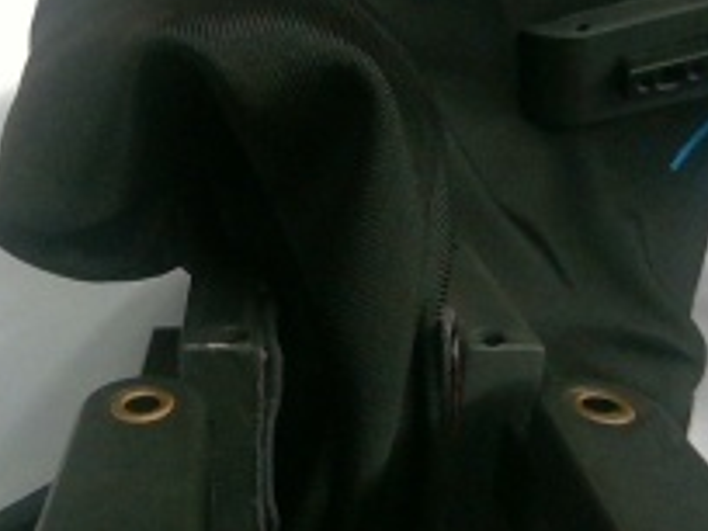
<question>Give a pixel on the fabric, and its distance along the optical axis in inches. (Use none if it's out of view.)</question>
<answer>x=303, y=161, 3.3 in</answer>
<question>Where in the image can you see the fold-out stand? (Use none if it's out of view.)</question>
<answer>none</answer>
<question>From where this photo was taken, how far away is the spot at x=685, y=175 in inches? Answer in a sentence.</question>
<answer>Relative to the camera, the spot at x=685, y=175 sits at a depth of 7.8 in.</answer>
